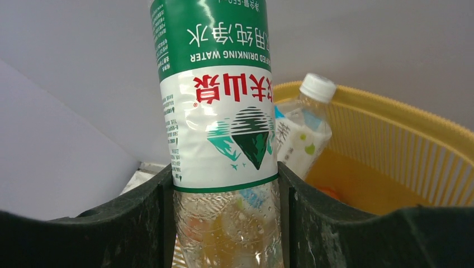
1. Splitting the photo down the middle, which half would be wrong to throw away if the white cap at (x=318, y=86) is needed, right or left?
right
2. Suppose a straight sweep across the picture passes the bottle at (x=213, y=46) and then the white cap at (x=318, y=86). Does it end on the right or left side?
right
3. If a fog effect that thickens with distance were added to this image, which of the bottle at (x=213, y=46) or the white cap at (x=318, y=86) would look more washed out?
the white cap
